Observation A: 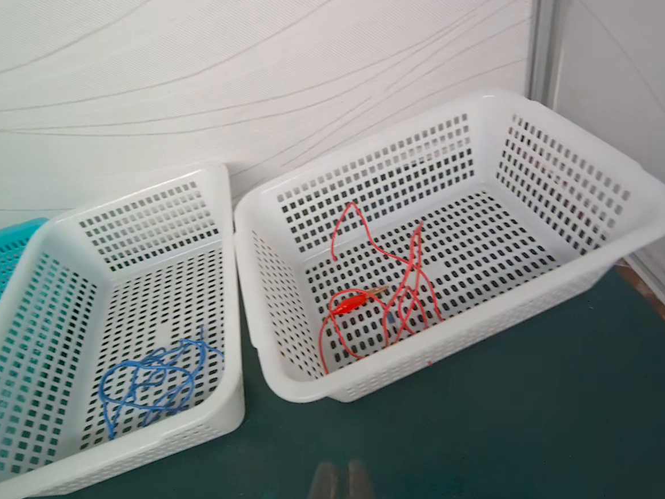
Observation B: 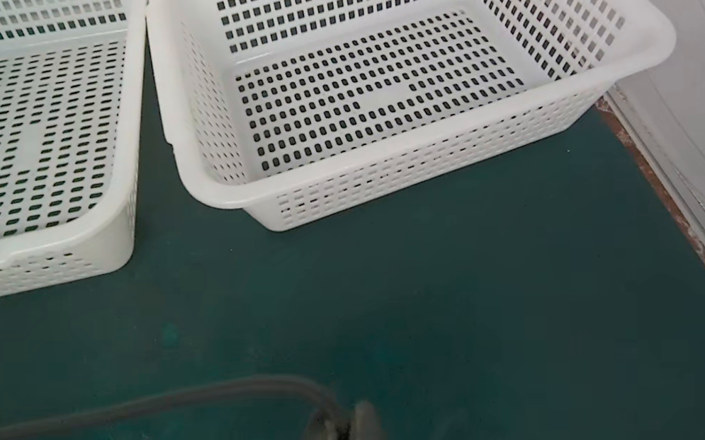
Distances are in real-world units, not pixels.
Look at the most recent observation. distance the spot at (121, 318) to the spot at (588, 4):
42.0 centimeters
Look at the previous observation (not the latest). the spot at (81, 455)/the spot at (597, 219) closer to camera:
the spot at (81, 455)
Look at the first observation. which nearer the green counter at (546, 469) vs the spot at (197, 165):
the green counter at (546, 469)
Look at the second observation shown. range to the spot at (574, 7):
38.2 centimeters
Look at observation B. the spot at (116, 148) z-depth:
28.9 centimeters
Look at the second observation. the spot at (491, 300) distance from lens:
34.2 centimeters
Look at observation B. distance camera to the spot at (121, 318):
34.7 centimeters
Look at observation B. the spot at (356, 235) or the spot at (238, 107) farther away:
the spot at (238, 107)
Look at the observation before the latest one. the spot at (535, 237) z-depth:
42.4 centimeters
